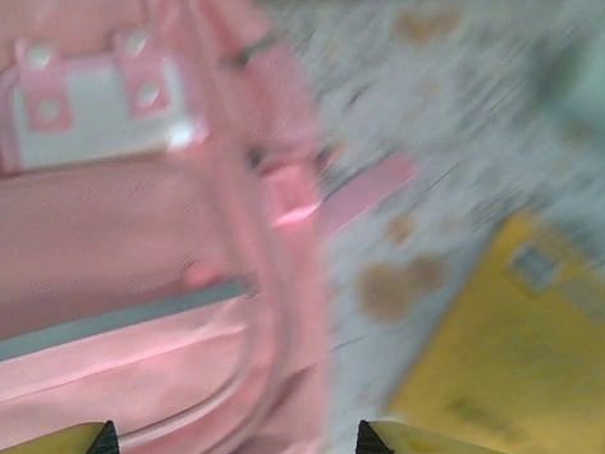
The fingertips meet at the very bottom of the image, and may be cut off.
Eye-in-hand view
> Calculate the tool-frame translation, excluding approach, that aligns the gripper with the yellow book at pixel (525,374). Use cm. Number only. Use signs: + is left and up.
[-20.7, -15.2]
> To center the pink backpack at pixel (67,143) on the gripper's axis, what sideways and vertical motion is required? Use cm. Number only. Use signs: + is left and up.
[9.3, 1.1]
